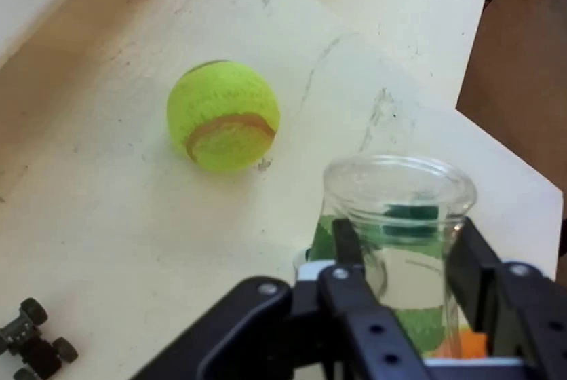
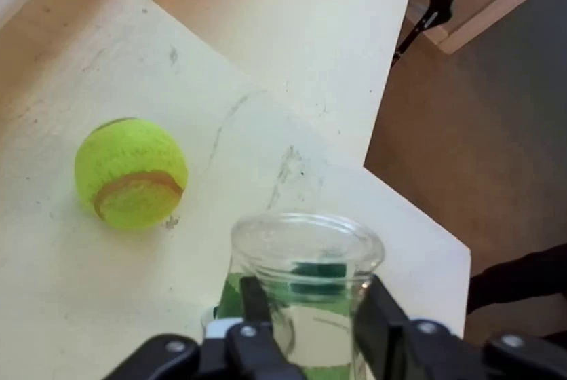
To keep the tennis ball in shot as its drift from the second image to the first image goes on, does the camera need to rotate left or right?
Right.
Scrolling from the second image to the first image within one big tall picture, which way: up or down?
Down.
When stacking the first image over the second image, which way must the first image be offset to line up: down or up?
Down.
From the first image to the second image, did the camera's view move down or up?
Up.
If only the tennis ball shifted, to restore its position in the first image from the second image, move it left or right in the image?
Right.
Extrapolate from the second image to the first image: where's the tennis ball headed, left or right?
Right.
